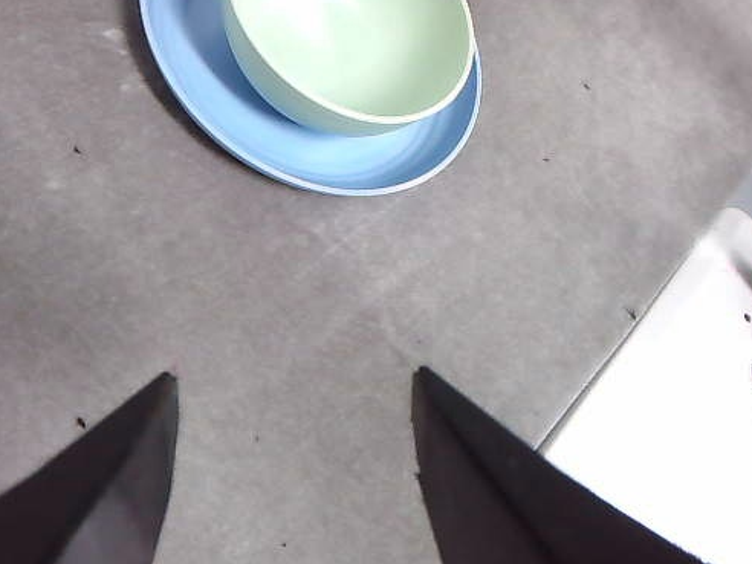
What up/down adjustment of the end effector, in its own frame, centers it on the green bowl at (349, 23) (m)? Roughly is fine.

0.04 m up

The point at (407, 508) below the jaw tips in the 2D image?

yes

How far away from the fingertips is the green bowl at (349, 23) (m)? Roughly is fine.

0.33 m

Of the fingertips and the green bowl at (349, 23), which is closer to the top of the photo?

the green bowl at (349, 23)

